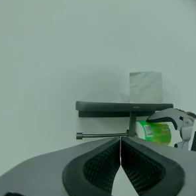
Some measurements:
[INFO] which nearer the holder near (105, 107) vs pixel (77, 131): The holder near (105, 107)
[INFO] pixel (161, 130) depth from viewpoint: 22cm
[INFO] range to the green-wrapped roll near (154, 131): 22cm
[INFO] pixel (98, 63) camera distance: 32cm
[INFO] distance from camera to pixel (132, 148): 8cm
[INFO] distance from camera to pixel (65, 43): 31cm
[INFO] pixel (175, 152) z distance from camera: 6cm
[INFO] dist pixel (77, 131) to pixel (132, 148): 25cm
